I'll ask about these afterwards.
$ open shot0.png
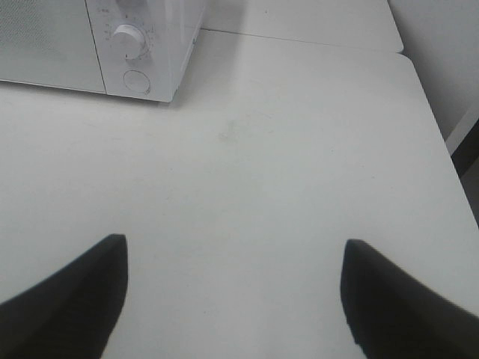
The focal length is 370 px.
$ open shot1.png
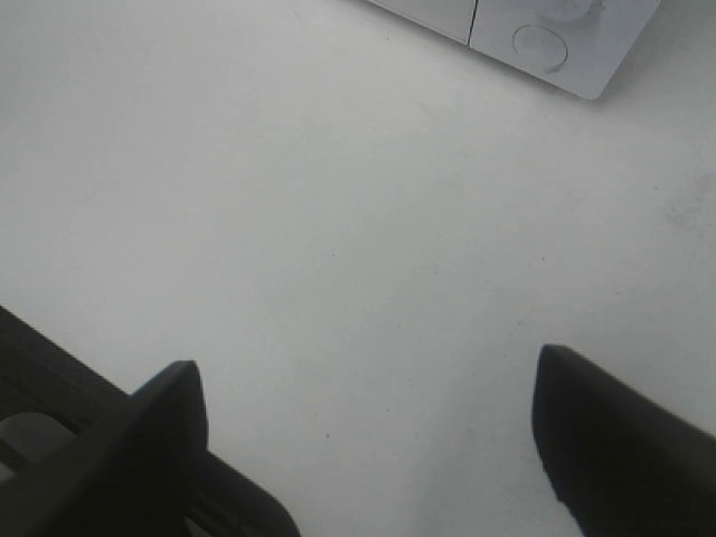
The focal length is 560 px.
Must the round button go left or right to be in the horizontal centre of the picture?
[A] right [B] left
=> [B] left
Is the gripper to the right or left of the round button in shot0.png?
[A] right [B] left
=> [A] right
